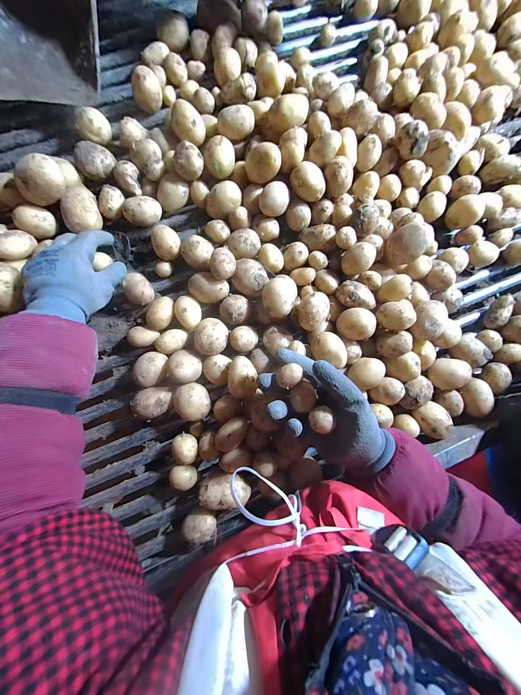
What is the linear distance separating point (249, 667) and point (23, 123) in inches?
28.37

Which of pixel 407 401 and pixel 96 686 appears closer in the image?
pixel 96 686

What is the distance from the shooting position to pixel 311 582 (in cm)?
16.6

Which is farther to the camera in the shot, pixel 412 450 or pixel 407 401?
pixel 407 401

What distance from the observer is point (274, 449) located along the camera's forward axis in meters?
0.345

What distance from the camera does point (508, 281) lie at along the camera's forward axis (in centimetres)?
45.0

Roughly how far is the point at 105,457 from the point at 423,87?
2.526 feet

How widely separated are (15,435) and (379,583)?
30.7 cm

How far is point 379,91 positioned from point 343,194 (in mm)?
218

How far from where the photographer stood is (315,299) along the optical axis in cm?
33.4

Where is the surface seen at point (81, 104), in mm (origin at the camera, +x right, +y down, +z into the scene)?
(-276, -374, 376)

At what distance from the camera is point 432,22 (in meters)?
0.430

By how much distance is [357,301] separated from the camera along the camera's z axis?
1.151 ft

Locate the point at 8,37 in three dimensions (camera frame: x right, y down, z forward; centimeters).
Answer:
(-39.7, -49.0, 38.5)

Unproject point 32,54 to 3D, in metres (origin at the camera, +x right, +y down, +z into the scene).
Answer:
(-0.369, -0.474, 0.396)

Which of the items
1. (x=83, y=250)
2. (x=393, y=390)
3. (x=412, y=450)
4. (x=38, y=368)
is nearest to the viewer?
(x=38, y=368)

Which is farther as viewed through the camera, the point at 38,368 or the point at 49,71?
the point at 49,71

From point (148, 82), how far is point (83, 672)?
639mm

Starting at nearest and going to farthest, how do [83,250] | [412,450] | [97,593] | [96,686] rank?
[96,686] → [97,593] → [412,450] → [83,250]

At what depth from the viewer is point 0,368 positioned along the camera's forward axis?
9.14 inches

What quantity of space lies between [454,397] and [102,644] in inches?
18.57

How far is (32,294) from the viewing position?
0.957 feet

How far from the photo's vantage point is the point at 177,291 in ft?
1.311
